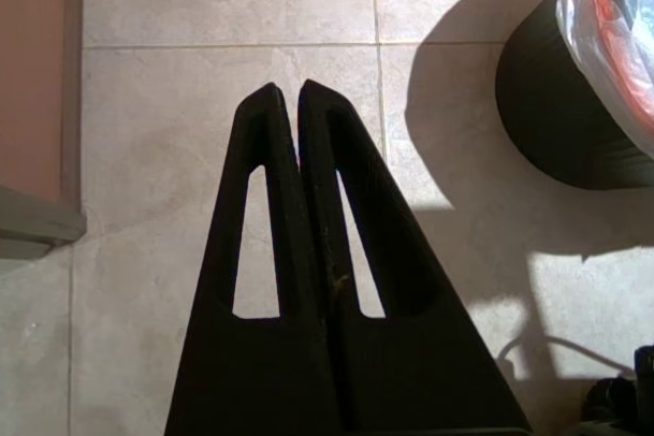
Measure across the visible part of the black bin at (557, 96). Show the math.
True size ~ 17.0 cm
Edge pixels: (514, 29), (617, 188)
Size in the image = sqrt((617 - 514)**2 + (188 - 29)**2) = 189 px
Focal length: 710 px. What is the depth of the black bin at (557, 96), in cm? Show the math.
Distance from the camera = focal length * true size / size in the image = 710 * 17.0 / 189 = 63.9 cm
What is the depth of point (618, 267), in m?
0.687
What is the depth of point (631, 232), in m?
0.694
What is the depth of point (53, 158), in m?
0.612
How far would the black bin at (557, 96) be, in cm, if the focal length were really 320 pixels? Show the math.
Distance from the camera = focal length * true size / size in the image = 320 * 17.0 / 189 = 28.8 cm
